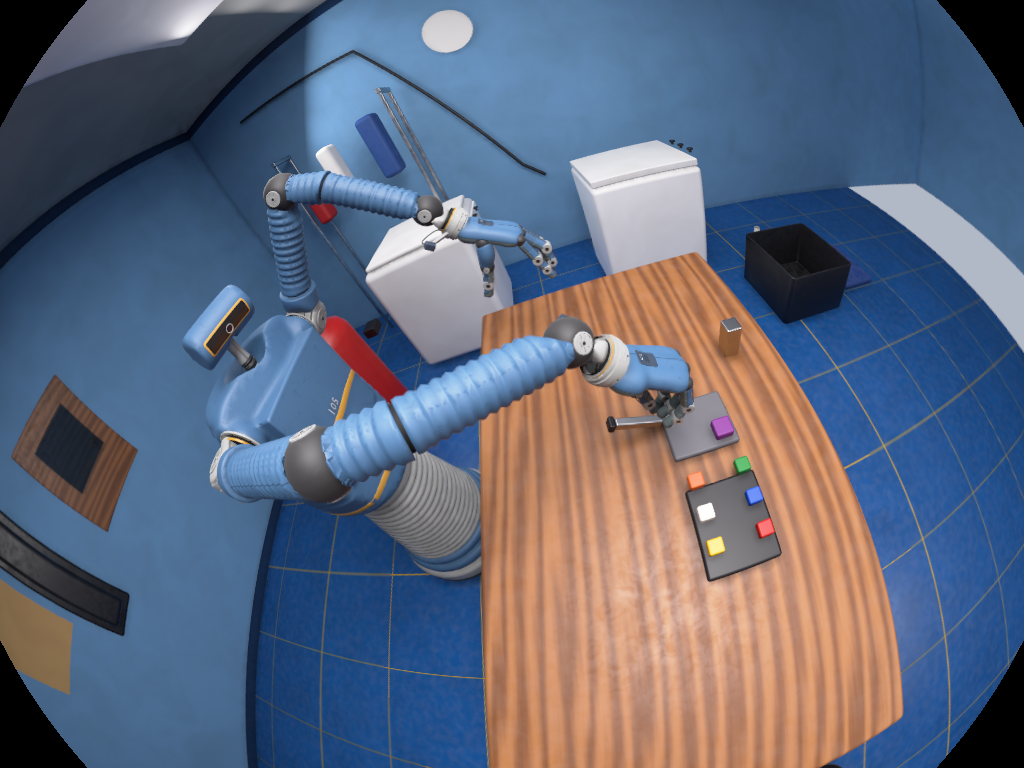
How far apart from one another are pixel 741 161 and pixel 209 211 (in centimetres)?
503.2

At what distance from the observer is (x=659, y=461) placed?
2.559 feet

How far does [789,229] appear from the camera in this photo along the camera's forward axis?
5.592ft

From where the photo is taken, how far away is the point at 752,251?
69.84 inches

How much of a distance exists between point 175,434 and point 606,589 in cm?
271.6

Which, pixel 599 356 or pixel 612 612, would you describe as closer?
pixel 599 356

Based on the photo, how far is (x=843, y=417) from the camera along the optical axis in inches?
47.32

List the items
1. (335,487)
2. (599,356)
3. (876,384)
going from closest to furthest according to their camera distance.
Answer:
(335,487) < (599,356) < (876,384)

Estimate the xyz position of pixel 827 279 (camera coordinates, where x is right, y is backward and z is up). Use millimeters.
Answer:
(1900, -1392, 629)

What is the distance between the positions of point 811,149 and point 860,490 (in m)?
3.47

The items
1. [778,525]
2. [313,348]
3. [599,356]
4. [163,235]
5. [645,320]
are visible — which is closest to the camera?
[599,356]

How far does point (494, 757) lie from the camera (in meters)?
0.44

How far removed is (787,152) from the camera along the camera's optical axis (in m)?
2.12

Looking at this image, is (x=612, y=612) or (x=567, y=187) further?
(x=567, y=187)

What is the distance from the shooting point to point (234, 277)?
7.659ft

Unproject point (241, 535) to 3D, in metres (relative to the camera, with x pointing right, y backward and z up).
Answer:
(-2.039, -1.861, -1.142)

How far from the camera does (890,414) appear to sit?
1.05 m

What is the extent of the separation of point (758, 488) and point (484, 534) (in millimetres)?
672

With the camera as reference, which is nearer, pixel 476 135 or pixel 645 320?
pixel 645 320

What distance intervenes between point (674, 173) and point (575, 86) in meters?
1.22

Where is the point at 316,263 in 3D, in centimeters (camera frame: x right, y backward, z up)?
(-200.2, -299.7, 123.4)

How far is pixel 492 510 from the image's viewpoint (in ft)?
2.84

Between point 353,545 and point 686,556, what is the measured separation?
196.5 centimetres
